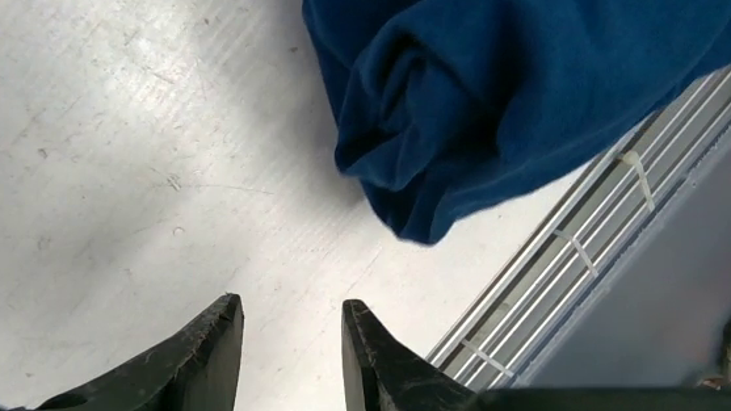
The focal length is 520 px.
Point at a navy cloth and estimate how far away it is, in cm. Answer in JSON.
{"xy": [490, 59], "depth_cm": 11.8}
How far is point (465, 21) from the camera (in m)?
0.116
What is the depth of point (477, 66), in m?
0.118
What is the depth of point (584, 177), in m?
0.338
